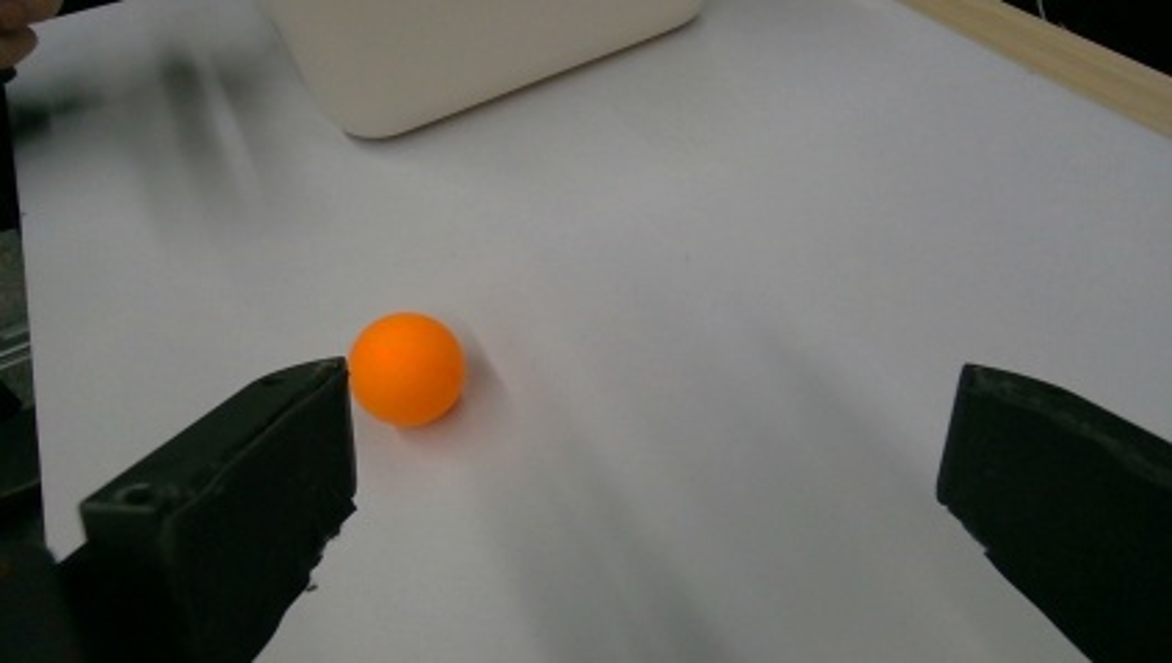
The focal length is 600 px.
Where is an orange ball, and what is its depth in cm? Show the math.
Position in the image: (404, 352)
Opposite edges: (406, 313), (406, 426)
Apparent size = 426 - 313 = 113 px
Real size ≈ 3.9 cm
Depth = focal length · real size / apparent size = 600 · 3.9 / 113 = 20.7 cm
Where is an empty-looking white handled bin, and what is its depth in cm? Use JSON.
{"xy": [404, 62], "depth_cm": 28.4}
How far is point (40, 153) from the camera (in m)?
0.330
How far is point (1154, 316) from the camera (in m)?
0.231
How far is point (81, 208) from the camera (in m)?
0.301
